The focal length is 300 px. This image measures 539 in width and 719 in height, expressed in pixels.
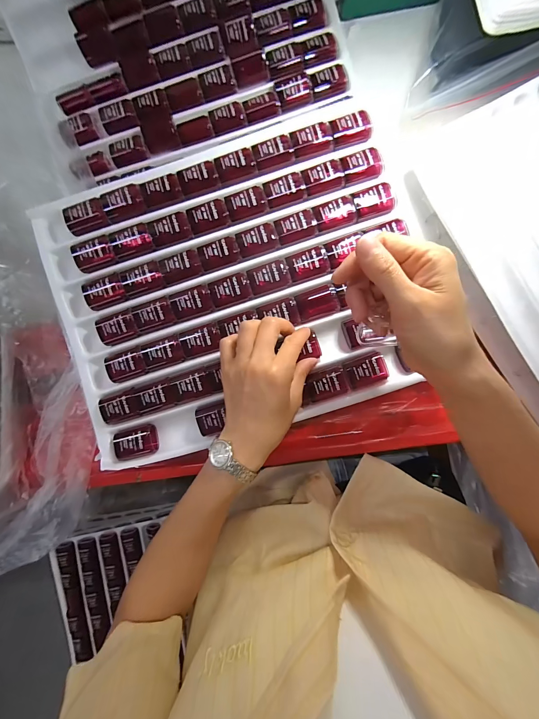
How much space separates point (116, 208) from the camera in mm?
318

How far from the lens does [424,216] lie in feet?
1.170

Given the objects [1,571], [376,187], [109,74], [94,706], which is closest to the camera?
[94,706]

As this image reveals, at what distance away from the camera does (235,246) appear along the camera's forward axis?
312mm

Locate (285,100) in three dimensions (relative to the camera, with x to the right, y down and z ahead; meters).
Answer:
(0.019, -0.313, 0.358)

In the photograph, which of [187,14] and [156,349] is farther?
[187,14]

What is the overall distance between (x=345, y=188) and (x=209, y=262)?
163 millimetres

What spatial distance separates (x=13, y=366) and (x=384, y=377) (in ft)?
1.443

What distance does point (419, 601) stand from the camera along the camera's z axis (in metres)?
0.195

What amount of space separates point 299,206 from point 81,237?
0.237 metres

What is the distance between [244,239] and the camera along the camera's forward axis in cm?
31.2

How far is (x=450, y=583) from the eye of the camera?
202 millimetres

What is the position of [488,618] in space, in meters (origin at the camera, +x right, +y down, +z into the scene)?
(0.133, 0.157, 0.179)

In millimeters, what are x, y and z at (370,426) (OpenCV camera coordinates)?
(129, 86, 378)

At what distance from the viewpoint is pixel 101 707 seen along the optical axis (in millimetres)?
205

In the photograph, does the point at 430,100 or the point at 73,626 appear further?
the point at 73,626

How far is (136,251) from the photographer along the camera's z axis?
31.9 centimetres

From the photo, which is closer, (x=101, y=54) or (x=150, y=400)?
(x=150, y=400)

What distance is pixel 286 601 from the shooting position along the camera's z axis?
20.5 centimetres

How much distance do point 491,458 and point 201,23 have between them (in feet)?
1.860

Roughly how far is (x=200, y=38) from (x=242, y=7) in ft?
0.200

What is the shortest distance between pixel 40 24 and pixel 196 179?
1.098 feet

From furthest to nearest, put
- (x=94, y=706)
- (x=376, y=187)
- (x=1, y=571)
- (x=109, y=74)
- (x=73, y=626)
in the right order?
(x=73, y=626) → (x=109, y=74) → (x=1, y=571) → (x=376, y=187) → (x=94, y=706)
